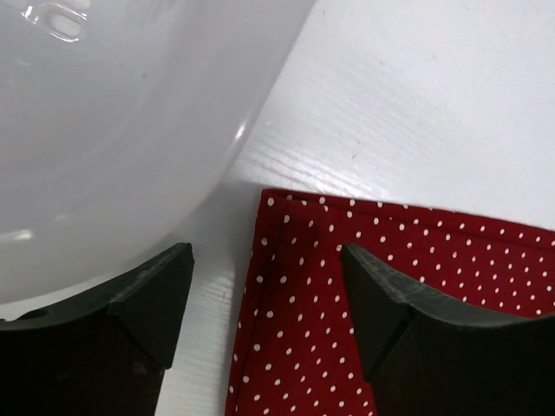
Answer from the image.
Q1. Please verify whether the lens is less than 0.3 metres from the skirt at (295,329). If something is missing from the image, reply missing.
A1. Yes.

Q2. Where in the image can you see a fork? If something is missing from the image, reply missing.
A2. missing

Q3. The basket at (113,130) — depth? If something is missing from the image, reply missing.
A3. 0.129 metres.

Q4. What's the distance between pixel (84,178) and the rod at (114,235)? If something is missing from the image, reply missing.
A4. missing

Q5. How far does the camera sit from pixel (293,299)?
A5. 0.162 metres.

